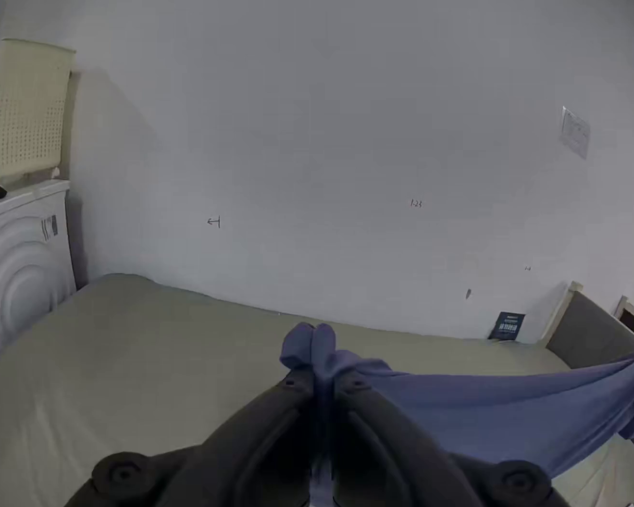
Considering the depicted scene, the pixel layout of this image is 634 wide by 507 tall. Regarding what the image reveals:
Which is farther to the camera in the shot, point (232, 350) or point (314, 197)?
point (314, 197)

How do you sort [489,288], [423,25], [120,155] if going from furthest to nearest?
1. [489,288]
2. [120,155]
3. [423,25]

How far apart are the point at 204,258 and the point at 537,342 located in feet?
5.051

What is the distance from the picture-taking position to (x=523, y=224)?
863mm

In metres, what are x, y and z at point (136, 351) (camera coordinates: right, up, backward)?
(-0.470, -0.253, -0.582)

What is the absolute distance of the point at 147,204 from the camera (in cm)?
83.5

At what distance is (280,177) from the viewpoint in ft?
2.668

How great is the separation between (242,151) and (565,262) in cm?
143.4

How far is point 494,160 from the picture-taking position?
78.4cm

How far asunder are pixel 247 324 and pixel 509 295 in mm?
1050

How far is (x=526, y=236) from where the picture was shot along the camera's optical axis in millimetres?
879

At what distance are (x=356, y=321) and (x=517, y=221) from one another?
0.737 meters

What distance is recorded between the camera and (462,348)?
907mm

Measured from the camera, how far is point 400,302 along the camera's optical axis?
0.962 metres

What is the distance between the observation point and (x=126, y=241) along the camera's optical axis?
881 millimetres

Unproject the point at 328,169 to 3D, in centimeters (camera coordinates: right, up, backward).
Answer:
(3.4, 25.6, -80.5)

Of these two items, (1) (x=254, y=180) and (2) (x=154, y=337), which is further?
(1) (x=254, y=180)

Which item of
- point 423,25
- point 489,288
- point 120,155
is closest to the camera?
point 423,25

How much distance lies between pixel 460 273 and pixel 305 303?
1.921ft

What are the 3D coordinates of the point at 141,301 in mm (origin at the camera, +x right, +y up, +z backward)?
(-581, -157, -777)

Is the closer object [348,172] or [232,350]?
[232,350]

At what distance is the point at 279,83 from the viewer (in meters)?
0.712

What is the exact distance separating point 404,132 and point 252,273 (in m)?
0.680
